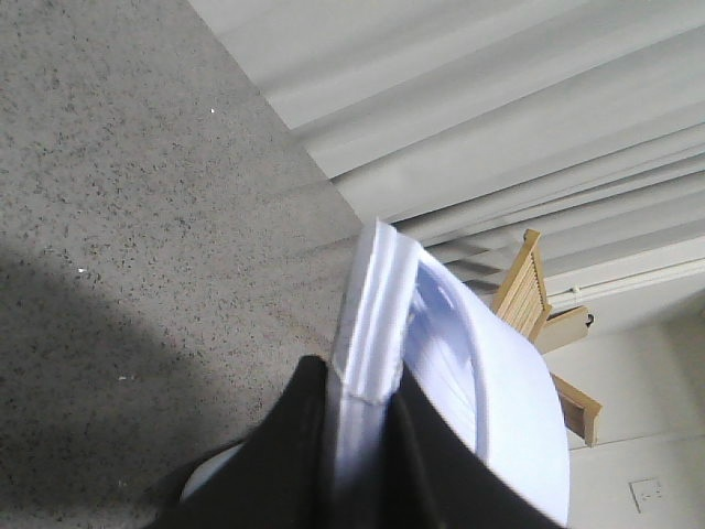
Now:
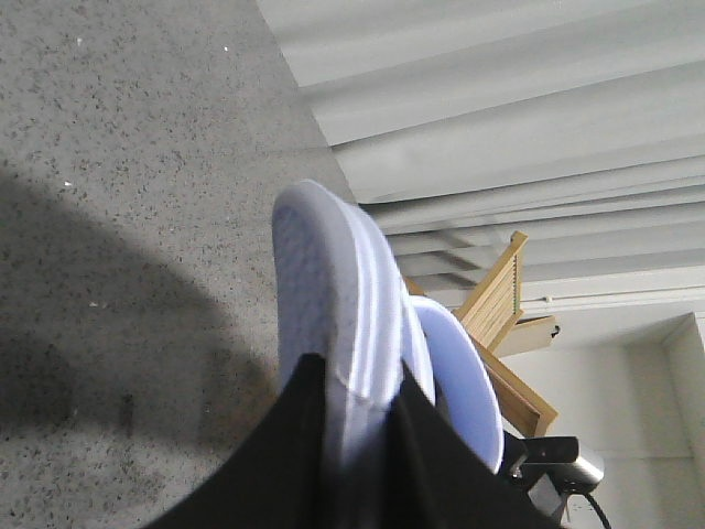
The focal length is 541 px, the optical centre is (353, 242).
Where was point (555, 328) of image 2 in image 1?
[589, 318]
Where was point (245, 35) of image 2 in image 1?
[229, 94]
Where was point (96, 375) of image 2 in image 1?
[134, 444]
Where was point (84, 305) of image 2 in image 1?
[113, 381]
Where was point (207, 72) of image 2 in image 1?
[198, 136]
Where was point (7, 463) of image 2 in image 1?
out of view
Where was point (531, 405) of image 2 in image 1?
[572, 400]
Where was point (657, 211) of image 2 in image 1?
[665, 185]
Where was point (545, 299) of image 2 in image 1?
[572, 290]
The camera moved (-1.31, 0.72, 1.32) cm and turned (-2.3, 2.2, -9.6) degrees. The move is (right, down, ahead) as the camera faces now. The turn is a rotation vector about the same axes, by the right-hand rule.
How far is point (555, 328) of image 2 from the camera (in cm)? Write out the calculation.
Same point in image 1: (589, 318)
Lens distortion: small
With the camera's turn undone = (589, 318) rotated by (2.3, -2.2, 9.6) degrees = (550, 331)
Parallax in x = 550 - 555 = -5 px, too small to triangulate
Depth by eye ≈ 154.1 cm
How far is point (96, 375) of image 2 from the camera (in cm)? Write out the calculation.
Same point in image 1: (134, 444)
Lens distortion: small
With the camera's turn undone = (134, 444) rotated by (2.3, -2.2, 9.6) degrees = (83, 382)
Parallax in x = 83 - 96 = -13 px
Pixels from centre = 83 - 353 = -270 px
Depth = (focal length * move right - pixels from centre * move ahead) / parallax = (541 * (-1.31) - (-270) * 1.32) / (-13) = (-708.71 - (-356.4)) / (-13) = -352.31 / (-13) = 27.1 cm
